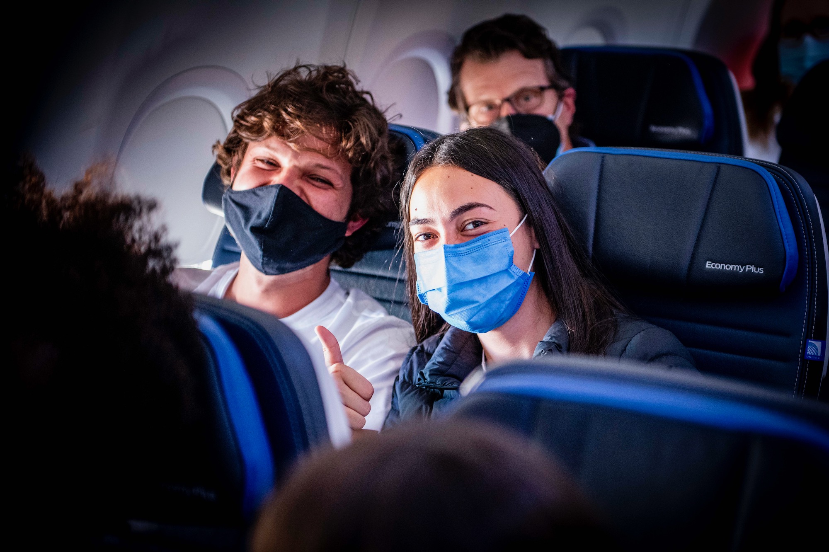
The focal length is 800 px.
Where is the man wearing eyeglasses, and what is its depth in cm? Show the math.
Location: (511, 77)
Opposite edges: (460, 44), (591, 143)
Size in the image = sqrt((591 - 460)^2 + (143 - 44)^2) = 164 px
Actual size ≈ 27.3 cm
Distance from the camera = focal length * actual size / size in the image = 800 * 27.3 / 164 = 133.2 cm
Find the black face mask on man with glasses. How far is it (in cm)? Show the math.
Location: (533, 132)
Opposite edges: (500, 117), (558, 146)
Size in the image = sqrt((558 - 500)^2 + (146 - 117)^2) = 65 px
Actual size ≈ 9.8 cm
Distance from the camera = focal length * actual size / size in the image = 800 * 9.8 / 65 = 120.6 cm
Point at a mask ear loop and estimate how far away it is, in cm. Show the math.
Location: (533, 250)
Opposite edges: (519, 222), (531, 271)
Size in the image = sqrt((531 - 519)^2 + (271 - 222)^2) = 50 px
Actual size ≈ 5.4 cm
Distance from the camera = focal length * actual size / size in the image = 800 * 5.4 / 50 = 86.4 cm
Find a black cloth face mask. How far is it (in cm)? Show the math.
Location: (279, 228)
Opposite edges: (221, 205), (337, 248)
Size in the image = sqrt((337 - 221)^2 + (248 - 205)^2) = 124 px
Actual size ≈ 14.4 cm
Distance from the camera = focal length * actual size / size in the image = 800 * 14.4 / 124 = 92.9 cm
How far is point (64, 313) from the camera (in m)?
0.566
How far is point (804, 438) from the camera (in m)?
0.482
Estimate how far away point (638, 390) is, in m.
0.502
